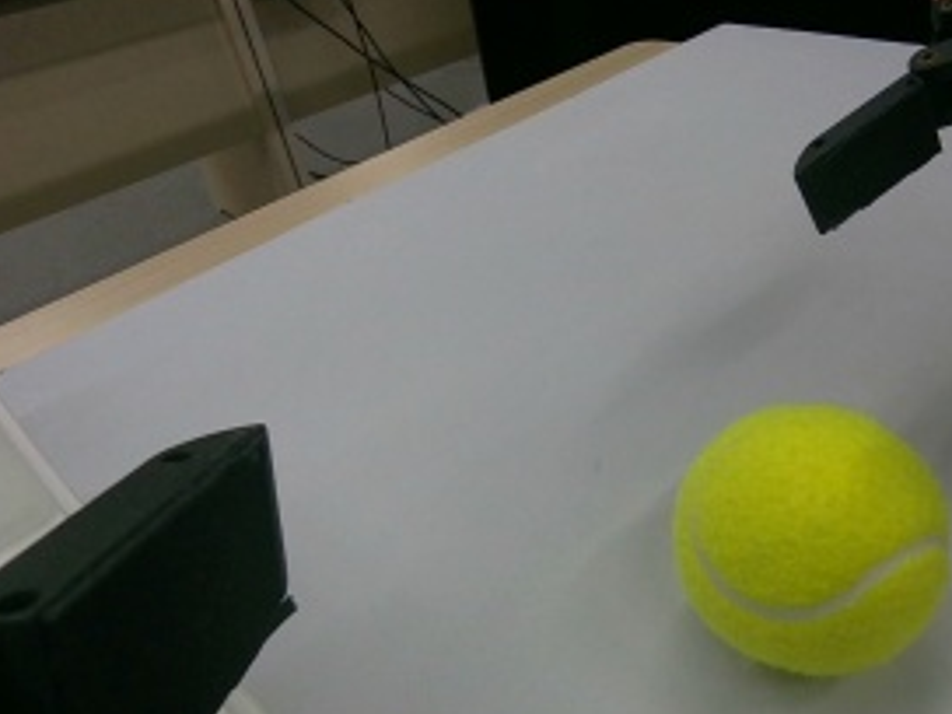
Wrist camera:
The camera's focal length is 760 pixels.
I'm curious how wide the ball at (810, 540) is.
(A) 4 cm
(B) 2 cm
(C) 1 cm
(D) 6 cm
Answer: (D) 6 cm
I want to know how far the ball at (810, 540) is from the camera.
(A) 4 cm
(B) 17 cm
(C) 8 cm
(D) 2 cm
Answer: (B) 17 cm
